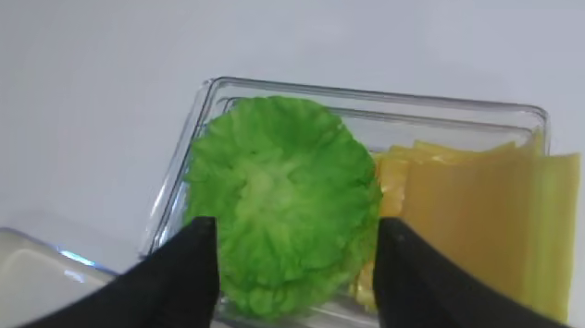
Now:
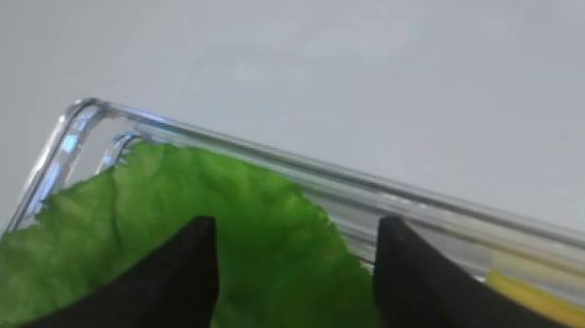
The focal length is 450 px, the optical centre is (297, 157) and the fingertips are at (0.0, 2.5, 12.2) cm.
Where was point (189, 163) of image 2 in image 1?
[270, 103]
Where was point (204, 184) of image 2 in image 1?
[278, 113]
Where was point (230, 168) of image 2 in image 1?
[294, 103]
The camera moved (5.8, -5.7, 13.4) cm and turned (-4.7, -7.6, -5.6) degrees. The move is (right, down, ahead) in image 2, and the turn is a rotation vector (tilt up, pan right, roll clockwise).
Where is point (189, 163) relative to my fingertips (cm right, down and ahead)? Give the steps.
Match in image 1: (270, 103)
Lens distortion: small
Corrected for the turn = (270, 103) rotated by (4.7, 7.6, 5.6) degrees = (337, 65)
Disparity in x = 337 - 189 = 148 px
Pixels from centre = 337 - 297 = 40 px
Depth = (focal length * move right - pixels from centre * move ahead) / disparity = (450 * 5.8 - 40 * 13.4) / 148 = (2610 - 536) / 148 = 2074 / 148 = 14.0 cm
Right of the camera = (x - centre x) * depth / focal length = (189 - 297) * 14.0 / 450 = -3.4 cm
Down from the camera = (y - centre y) * depth / focal length = (163 - 157) * 14.0 / 450 = 0.2 cm
From the fingertips = (right, down, depth) - fingertips = (-3.4, 0.2, 14.0) - (0.0, 2.5, 12.2) = (-3.4, -2.3, 1.8) cm
Is that point where the fingertips would close? no
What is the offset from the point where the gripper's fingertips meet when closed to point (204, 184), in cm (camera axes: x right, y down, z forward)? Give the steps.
Match in image 1: (278, 113)
Lens distortion: small
Corrected for the turn = (278, 113) rotated by (4.7, 7.6, 5.6) degrees = (344, 76)
Disparity in x = 344 - 204 = 140 px
Pixels from centre = 344 - 297 = 47 px
Depth = (focal length * move right - pixels from centre * move ahead) / disparity = (450 * 5.8 - 47 * 13.4) / 140 = (2610 - 629.8) / 140 = 1980.2 / 140 = 14.1 cm
Right of the camera = (x - centre x) * depth / focal length = (204 - 297) * 14.1 / 450 = -2.9 cm
Down from the camera = (y - centre y) * depth / focal length = (184 - 157) * 14.1 / 450 = 0.8 cm
From the fingertips = (right, down, depth) - fingertips = (-2.9, 0.8, 14.1) - (0.0, 2.5, 12.2) = (-2.9, -1.7, 1.9) cm
Is that point where the fingertips would close? no
